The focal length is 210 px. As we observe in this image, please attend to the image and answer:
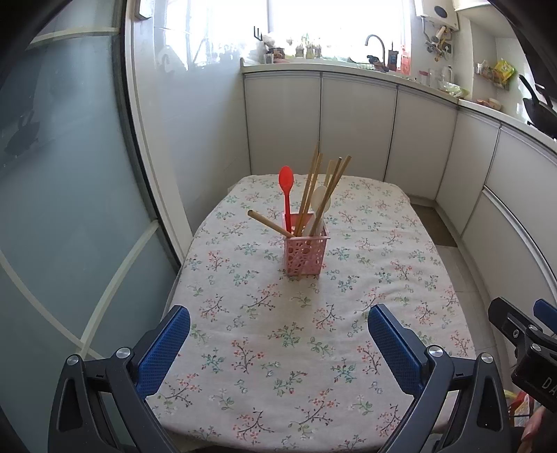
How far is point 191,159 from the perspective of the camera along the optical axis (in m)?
0.634

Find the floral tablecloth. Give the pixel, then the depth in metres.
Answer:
(313, 331), 0.333 metres

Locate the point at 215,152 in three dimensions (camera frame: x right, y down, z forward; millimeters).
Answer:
(-260, -372, 783)

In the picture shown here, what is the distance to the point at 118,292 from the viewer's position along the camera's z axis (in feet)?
0.862

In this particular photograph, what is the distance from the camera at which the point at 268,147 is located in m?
1.140

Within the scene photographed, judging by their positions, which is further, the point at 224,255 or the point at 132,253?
the point at 224,255

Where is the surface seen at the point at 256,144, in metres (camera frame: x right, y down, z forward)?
(-0.137, -0.577, 1.138)

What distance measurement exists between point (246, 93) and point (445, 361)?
1.251 m

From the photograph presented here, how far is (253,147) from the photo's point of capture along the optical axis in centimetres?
115.7

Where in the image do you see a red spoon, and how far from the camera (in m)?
[286, 188], 0.379 m

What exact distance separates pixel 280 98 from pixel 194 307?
1058mm

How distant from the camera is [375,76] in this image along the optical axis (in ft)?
2.441

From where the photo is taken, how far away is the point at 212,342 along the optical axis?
316 millimetres

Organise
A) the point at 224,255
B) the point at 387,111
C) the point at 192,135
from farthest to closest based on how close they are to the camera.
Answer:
1. the point at 387,111
2. the point at 192,135
3. the point at 224,255

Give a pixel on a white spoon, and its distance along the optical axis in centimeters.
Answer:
(316, 202), 37.7 centimeters

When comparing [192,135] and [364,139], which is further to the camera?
[364,139]

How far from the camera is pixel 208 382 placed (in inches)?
10.41

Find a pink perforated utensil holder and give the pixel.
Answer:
[305,254]

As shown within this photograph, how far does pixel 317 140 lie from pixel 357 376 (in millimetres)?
1109

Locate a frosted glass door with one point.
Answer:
(70, 209)

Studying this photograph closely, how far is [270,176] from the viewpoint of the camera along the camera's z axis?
750 mm

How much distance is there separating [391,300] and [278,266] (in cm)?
24.1
